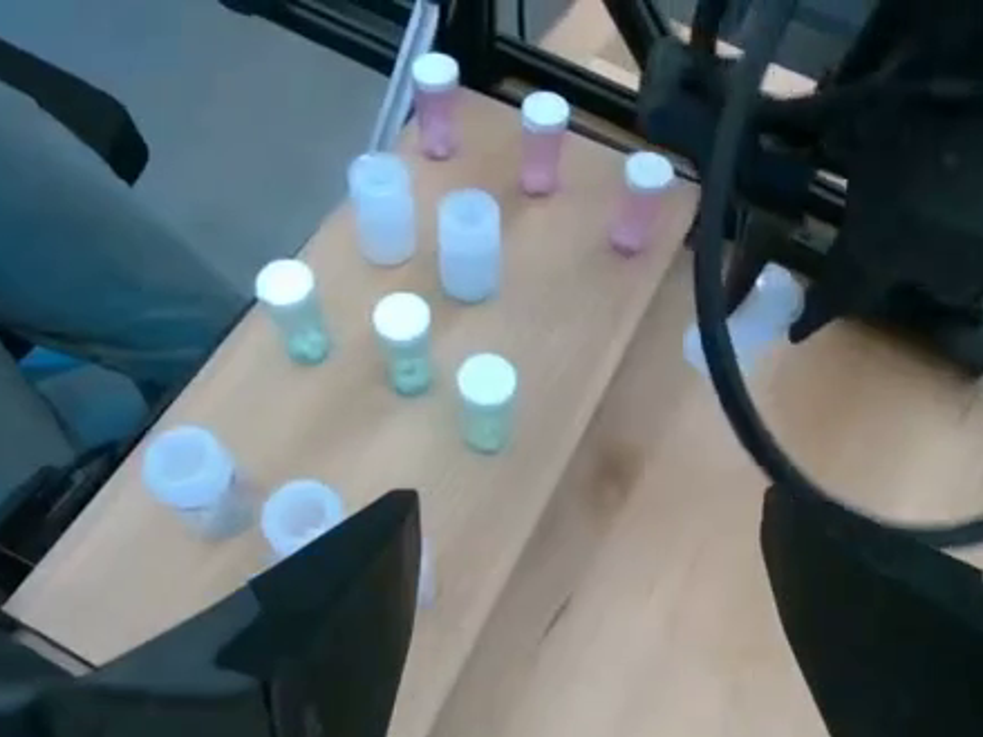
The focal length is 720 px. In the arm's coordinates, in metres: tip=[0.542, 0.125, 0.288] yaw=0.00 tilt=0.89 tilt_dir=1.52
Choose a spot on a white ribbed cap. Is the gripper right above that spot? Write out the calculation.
White ribbed cap: pixel (283, 278)
Going straight down, the gripper lands at: (528, 727)
Offset right in the picture ≈ -0.128 m
Offset up in the picture ≈ 0.187 m
Picture right, in the arm's axes = (cos(yaw), sin(yaw)) = (cos(0.00), sin(0.00)) = (1.000, 0.000)
Picture up, in the arm's axes = (-sin(yaw), cos(yaw)) = (0.000, 1.000)
Move = offset right * picture right + offset up * picture up = -0.128 * (1.000, 0.000) + 0.187 * (0.000, 1.000) = (-0.128, 0.187) m
Target = tip + move = (0.542, 0.125) + (-0.128, 0.187) = (0.414, 0.312) m
Distance to move = sqrt((-0.128)^2 + 0.187^2) = 0.227 m
Lined up (within 0.02 m)? 0.227 >= 0.02, so no
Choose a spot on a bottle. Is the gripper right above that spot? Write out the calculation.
Bottle: pixel (377, 178)
Going straight down, the gripper lands at: (528, 727)
Offset right in the picture ≈ -0.091 m
Offset up in the picture ≈ 0.257 m
Picture right, in the arm's axes = (cos(yaw), sin(yaw)) = (cos(0.00), sin(0.00)) = (1.000, 0.000)
Picture up, in the arm's axes = (-sin(yaw), cos(yaw)) = (0.000, 1.000)
Move = offset right * picture right + offset up * picture up = -0.091 * (1.000, 0.000) + 0.257 * (0.000, 1.000) = (-0.091, 0.257) m
Target = tip + move = (0.542, 0.125) + (-0.091, 0.257) = (0.451, 0.382) m
Distance to move = sqrt((-0.091)^2 + 0.257^2) = 0.273 m
Lined up (within 0.02 m)? 0.273 >= 0.02, so no
